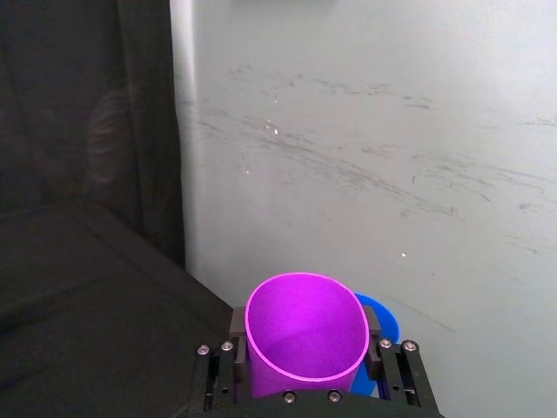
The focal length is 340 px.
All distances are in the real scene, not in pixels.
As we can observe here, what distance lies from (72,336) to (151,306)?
0.098m

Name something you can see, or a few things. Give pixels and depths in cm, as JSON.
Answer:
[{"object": "purple cup", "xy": [305, 335], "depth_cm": 17.1}]

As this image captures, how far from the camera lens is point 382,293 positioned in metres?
0.618

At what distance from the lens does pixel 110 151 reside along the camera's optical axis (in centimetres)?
77.0

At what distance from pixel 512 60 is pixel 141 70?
0.688 metres

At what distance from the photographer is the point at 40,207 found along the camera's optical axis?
0.714 metres

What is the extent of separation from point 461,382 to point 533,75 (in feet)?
1.519

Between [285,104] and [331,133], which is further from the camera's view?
[285,104]

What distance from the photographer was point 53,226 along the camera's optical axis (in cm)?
64.5

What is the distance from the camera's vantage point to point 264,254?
845 millimetres

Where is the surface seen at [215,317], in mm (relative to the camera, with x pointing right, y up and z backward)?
(-84, -145, -461)

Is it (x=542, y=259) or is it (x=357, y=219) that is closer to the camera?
(x=542, y=259)

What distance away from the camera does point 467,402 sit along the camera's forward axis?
55.1cm

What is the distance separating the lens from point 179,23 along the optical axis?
0.810m

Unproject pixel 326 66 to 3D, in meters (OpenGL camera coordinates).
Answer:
(0.084, 0.245, -0.585)

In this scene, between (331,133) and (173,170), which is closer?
(331,133)

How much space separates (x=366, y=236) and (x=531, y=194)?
25.5cm

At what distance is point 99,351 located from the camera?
15.61 inches
